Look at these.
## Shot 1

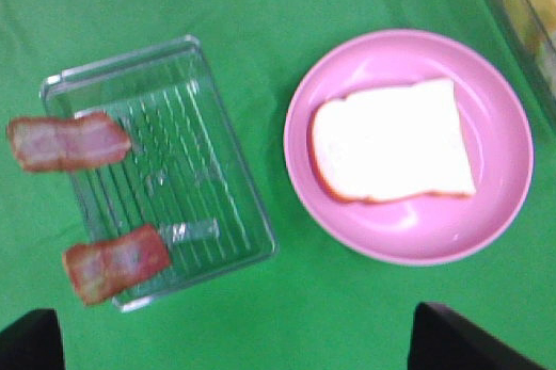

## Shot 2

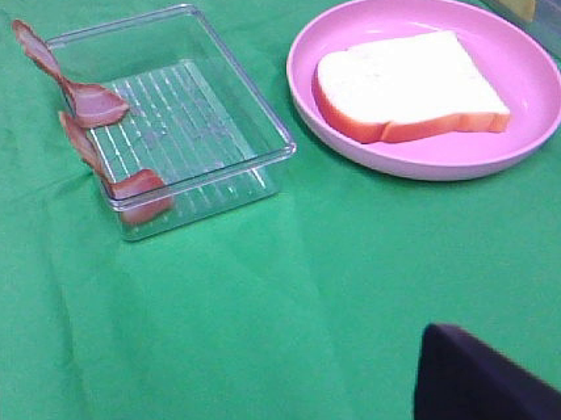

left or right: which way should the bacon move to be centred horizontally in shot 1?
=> right
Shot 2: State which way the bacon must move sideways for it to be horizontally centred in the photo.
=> right
